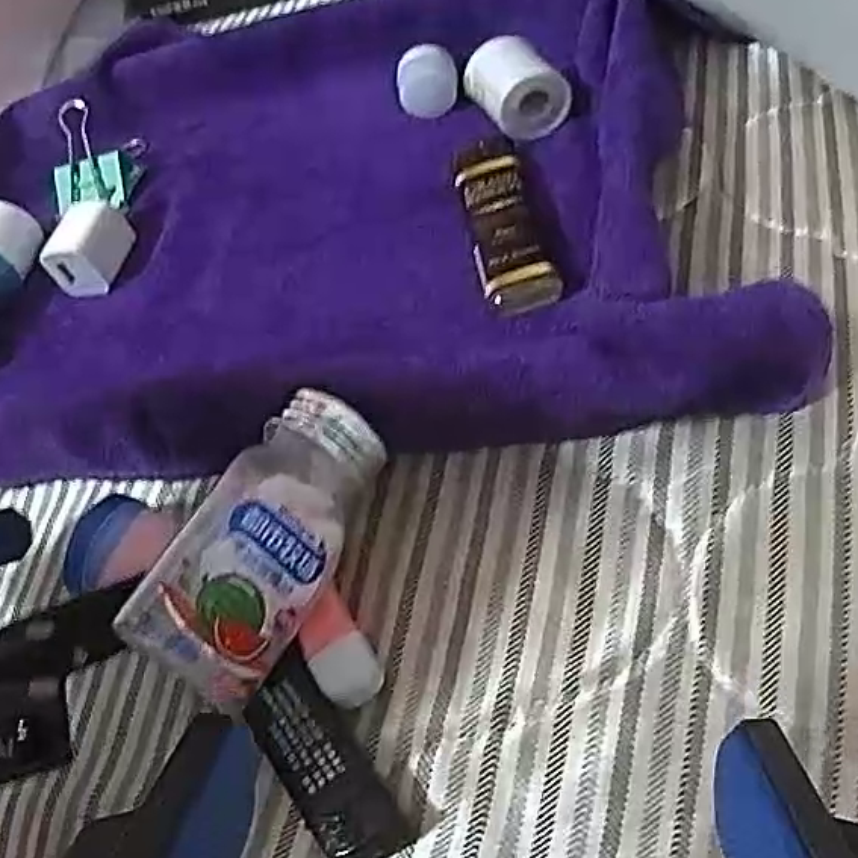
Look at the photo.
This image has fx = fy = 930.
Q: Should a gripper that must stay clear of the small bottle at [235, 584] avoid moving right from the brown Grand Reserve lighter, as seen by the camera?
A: no
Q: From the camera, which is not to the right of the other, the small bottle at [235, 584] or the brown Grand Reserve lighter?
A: the small bottle
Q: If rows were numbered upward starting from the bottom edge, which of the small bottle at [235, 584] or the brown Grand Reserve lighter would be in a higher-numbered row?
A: the brown Grand Reserve lighter
